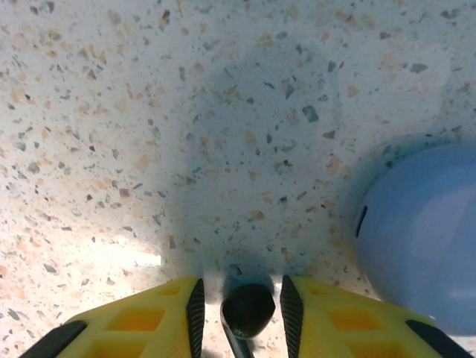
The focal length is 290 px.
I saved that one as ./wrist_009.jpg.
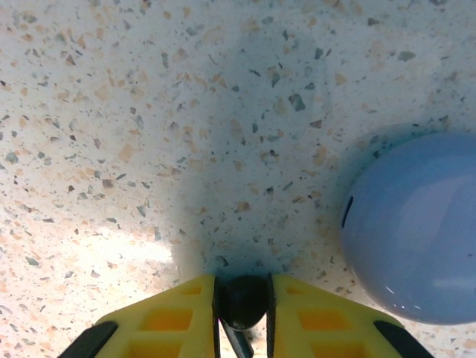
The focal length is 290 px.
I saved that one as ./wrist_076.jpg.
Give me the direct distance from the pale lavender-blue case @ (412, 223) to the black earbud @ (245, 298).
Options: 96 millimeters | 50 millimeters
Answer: 50 millimeters
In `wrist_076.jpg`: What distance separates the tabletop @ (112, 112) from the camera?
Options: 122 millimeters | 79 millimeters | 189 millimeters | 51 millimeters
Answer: 79 millimeters
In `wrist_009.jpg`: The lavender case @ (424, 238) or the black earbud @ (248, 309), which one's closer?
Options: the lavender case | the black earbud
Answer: the lavender case
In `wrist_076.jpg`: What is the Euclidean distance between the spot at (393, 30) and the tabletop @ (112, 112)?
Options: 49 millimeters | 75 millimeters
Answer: 75 millimeters
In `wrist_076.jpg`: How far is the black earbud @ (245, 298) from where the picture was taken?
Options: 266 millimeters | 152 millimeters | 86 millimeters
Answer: 86 millimeters
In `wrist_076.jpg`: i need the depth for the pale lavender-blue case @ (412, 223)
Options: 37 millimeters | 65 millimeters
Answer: 65 millimeters
